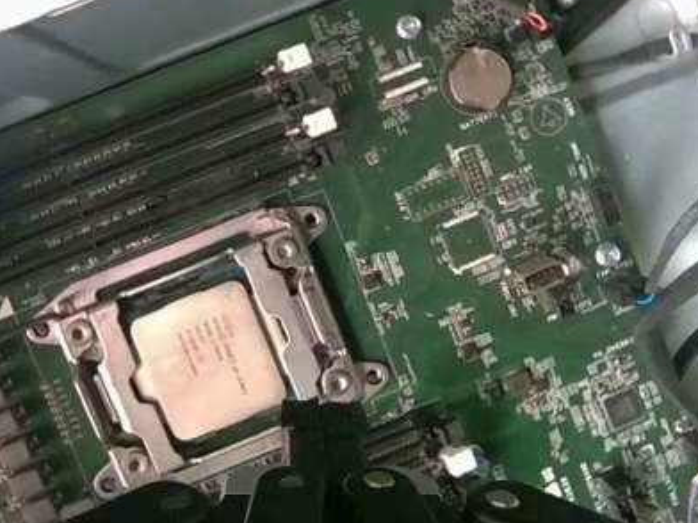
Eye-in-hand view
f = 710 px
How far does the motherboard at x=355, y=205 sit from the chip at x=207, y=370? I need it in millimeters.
71 millimeters
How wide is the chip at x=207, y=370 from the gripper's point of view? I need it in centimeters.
4.3 centimeters
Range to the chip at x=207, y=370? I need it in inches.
8.8 inches
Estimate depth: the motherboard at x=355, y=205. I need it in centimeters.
23.3 centimeters
